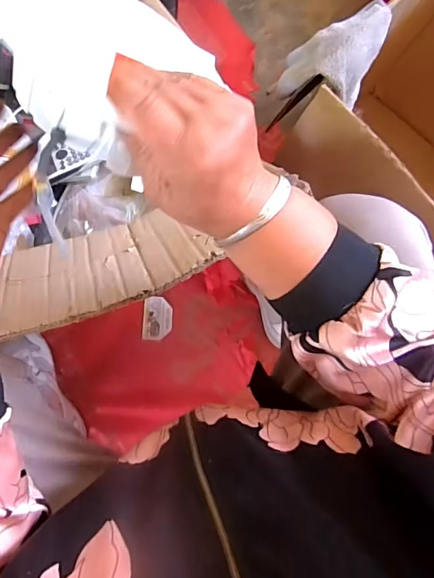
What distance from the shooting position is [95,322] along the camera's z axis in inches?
31.20

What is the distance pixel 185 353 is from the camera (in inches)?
33.35

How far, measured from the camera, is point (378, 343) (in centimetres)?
29.7

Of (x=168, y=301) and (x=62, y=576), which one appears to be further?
(x=168, y=301)

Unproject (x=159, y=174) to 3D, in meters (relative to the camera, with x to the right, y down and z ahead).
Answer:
(-0.033, -0.067, 0.245)

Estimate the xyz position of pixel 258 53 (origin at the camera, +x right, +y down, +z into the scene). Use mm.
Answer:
(99, -553, 975)

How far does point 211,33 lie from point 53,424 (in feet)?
3.034

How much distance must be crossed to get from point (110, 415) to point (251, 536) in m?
0.596

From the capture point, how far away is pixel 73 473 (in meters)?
0.406

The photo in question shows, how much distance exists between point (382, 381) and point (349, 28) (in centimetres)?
47.1

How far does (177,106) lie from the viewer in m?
0.221

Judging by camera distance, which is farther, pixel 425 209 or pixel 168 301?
pixel 168 301

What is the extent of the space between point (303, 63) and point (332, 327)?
41.6 cm

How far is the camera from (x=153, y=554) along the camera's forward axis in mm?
259

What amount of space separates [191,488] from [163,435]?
0.181 ft

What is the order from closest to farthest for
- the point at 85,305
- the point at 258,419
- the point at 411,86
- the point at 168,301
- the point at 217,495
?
the point at 217,495 < the point at 258,419 < the point at 85,305 < the point at 168,301 < the point at 411,86

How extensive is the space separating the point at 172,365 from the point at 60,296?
1.546 feet

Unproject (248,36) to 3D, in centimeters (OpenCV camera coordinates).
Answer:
(7.6, -60.4, 98.6)

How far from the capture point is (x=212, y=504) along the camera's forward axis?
276 millimetres

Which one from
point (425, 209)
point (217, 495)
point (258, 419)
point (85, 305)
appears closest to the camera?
point (217, 495)

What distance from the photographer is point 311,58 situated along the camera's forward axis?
55.0cm

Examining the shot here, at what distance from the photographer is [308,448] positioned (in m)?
0.293

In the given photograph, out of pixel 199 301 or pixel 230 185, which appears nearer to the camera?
pixel 230 185
